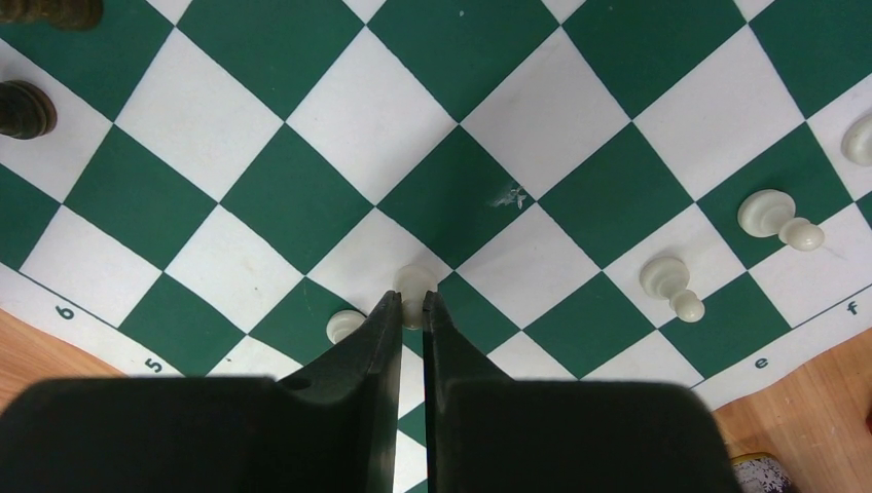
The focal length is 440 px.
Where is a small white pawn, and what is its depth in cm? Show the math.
Pixel: (664, 277)
Edges: (655, 259), (687, 321)
Apparent size = √((687 - 655)² + (321 - 259)²) = 70 px
Real size ≈ 2.4 cm
Depth = focal length · real size / apparent size = 440 · 2.4 / 70 = 15.1 cm
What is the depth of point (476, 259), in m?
0.154
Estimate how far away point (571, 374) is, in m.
0.179
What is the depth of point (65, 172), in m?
0.139
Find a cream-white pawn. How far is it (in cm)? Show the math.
Pixel: (337, 324)
Edges: (327, 335), (358, 312)
Apparent size = √((358 - 327)² + (335 - 312)²) = 39 px
Real size ≈ 1.4 cm
Depth = focal length · real size / apparent size = 440 · 1.4 / 39 = 15.8 cm
